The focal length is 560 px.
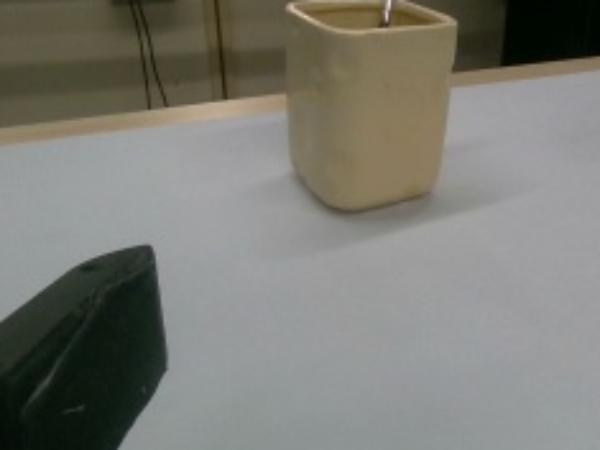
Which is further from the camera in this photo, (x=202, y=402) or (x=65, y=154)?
(x=65, y=154)

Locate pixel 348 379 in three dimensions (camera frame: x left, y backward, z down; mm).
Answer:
(-20, -227, 64)

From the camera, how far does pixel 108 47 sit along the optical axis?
139.9 centimetres

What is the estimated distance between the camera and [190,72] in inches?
59.58

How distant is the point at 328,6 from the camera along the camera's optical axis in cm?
34.0

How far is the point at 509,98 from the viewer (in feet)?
1.671

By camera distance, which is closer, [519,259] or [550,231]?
[519,259]

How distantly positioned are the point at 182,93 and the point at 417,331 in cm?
139.1

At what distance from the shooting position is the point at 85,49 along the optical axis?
1383 millimetres

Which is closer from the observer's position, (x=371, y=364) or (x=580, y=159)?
(x=371, y=364)

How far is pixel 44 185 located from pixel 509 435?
1.043 feet

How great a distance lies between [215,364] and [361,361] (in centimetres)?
6.1

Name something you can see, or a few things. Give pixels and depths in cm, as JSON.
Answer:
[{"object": "cup", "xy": [371, 98], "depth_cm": 29.3}]

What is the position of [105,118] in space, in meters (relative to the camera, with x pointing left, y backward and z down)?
(0.176, -0.533, -0.097)

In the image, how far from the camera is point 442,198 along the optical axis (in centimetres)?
35.2

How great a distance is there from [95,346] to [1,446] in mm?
16

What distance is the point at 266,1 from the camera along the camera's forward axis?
59.54 inches

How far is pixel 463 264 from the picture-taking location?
0.291 metres
